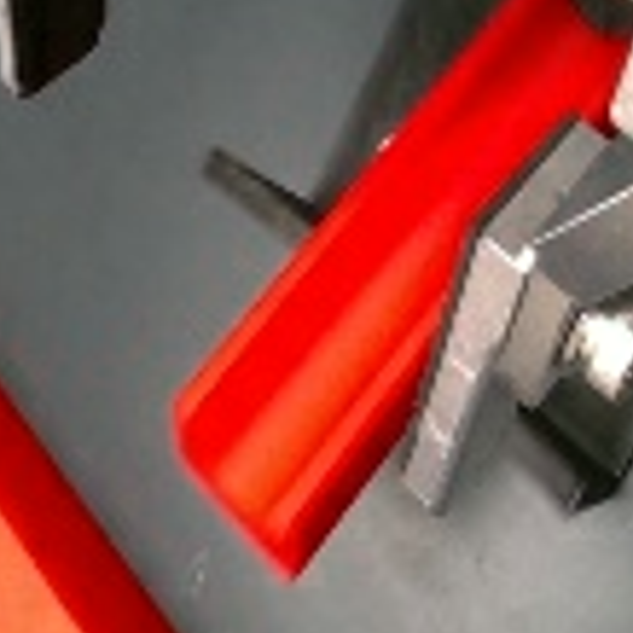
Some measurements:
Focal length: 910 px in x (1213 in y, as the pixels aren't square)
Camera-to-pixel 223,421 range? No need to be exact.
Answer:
around 9 in
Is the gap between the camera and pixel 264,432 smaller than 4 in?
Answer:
no
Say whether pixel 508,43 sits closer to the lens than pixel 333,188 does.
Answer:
yes
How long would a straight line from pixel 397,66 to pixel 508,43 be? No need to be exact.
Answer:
around 2 in
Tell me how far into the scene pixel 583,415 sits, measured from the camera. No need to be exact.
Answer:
around 11 in
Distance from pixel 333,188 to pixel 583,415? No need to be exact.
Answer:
around 4 in
